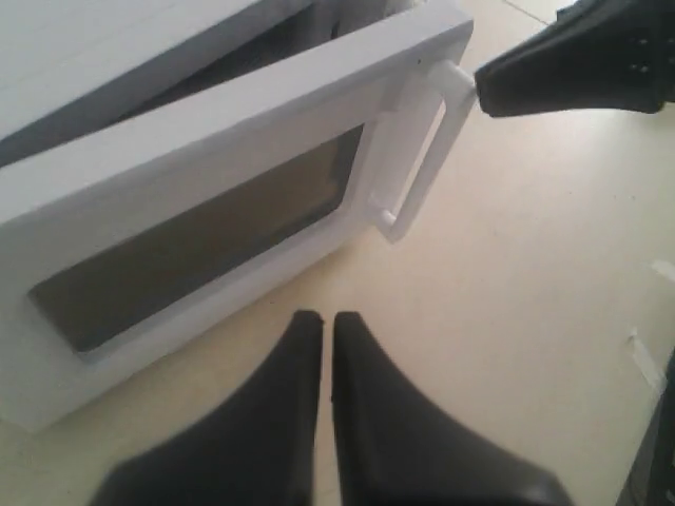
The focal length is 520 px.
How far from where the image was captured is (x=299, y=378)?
83mm

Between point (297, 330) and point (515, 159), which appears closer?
point (297, 330)

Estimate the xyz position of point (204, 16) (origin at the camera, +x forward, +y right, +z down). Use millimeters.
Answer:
(282, -71, -115)

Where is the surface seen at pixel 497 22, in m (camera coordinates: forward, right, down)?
(0.759, 0.234, -0.300)

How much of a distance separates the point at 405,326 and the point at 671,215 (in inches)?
14.05

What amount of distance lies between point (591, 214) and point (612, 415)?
0.223 metres

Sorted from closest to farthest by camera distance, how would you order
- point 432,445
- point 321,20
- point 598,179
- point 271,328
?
point 432,445
point 321,20
point 271,328
point 598,179

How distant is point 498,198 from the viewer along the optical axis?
0.583m

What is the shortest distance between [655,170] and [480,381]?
37.5 centimetres

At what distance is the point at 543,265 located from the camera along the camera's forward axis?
54.3 cm

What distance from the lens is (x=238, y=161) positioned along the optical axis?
9.69 inches

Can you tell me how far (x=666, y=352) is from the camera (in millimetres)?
510

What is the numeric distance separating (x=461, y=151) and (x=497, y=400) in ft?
0.946

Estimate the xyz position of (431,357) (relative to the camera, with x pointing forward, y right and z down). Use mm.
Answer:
(473, 88, 117)

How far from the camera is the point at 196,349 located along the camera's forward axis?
45.1 cm

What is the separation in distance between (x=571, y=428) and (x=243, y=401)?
1.515 ft

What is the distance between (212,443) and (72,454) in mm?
408

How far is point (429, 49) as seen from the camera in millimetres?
261

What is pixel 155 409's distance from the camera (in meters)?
0.421

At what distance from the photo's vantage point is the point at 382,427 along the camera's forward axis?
0.067m

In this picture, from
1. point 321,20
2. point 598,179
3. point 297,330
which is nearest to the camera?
point 297,330

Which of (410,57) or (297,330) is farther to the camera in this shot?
(410,57)

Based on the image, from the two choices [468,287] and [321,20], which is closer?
[321,20]
